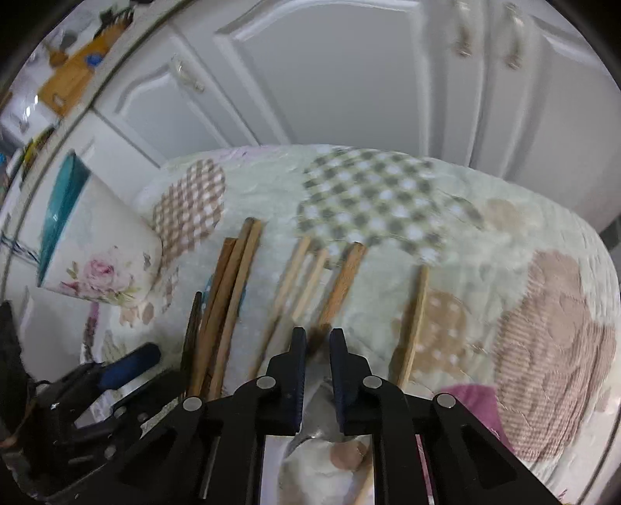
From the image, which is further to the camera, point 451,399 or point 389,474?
point 451,399

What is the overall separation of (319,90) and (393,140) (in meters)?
0.163

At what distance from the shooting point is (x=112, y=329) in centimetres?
22.2

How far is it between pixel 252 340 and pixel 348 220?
0.104 meters

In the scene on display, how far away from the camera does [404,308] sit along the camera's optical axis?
13.0 cm

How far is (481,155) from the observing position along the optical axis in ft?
1.021

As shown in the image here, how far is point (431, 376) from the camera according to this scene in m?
0.113

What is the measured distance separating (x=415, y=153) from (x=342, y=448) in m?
0.464

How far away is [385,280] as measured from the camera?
139 millimetres

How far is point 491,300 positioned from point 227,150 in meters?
0.290

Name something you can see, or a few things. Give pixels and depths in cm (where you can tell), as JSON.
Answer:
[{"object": "mug", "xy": [97, 248]}, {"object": "chopsticks", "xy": [237, 295], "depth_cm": 16.3}, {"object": "cabinet doors", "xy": [349, 78], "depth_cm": 26.9}, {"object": "quilt-covered bench", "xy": [504, 217], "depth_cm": 12.1}]

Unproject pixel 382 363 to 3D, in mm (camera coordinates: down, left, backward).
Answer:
(49, -39, -125)

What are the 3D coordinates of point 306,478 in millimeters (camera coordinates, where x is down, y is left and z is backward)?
(128, 4, -111)

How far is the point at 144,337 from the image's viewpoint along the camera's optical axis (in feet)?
0.636

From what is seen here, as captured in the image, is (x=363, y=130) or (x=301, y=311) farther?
(x=363, y=130)

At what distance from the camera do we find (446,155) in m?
0.353

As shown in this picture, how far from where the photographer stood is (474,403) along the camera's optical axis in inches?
3.84

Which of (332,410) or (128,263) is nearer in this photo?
(332,410)
